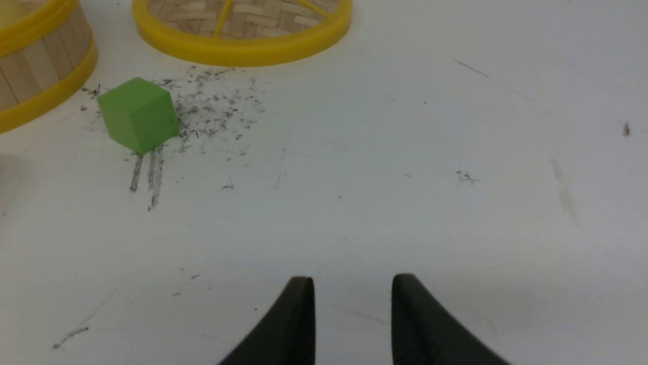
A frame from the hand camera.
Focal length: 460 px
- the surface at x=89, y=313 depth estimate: 23.0 cm
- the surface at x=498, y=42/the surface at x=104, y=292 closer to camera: The surface at x=104, y=292
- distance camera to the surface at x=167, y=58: 41.5 cm
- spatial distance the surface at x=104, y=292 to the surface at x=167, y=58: 24.9 cm
